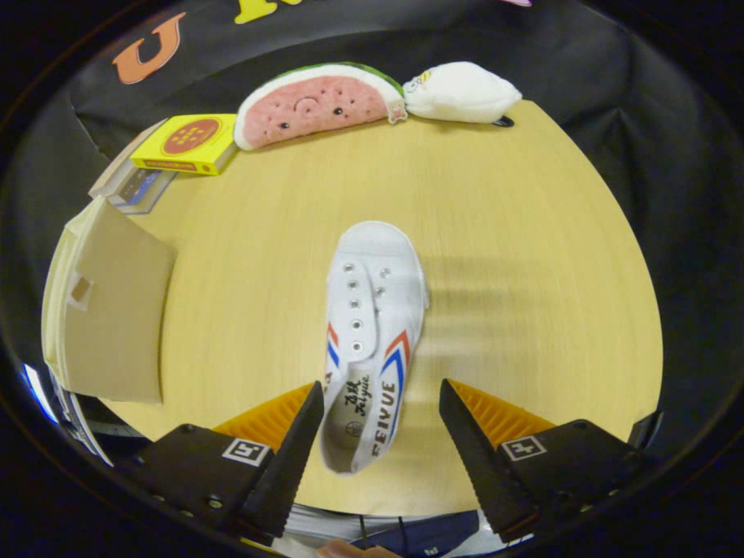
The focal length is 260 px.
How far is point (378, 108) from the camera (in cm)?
33.7
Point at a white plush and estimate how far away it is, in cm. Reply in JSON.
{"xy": [456, 93], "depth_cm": 28.7}
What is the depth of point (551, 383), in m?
0.184
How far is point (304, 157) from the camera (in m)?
0.358
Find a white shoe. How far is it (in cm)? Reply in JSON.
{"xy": [376, 279], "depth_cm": 19.1}
